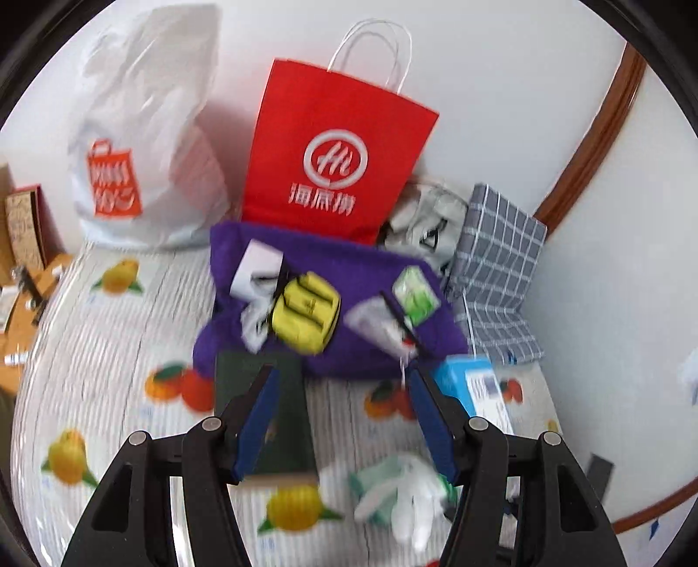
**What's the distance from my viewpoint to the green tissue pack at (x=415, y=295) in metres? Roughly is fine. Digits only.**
0.39

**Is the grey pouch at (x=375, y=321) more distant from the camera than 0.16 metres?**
yes

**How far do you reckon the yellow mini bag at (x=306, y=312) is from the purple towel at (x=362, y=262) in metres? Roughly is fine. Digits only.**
0.17

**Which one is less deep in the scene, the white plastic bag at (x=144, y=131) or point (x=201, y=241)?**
white plastic bag at (x=144, y=131)

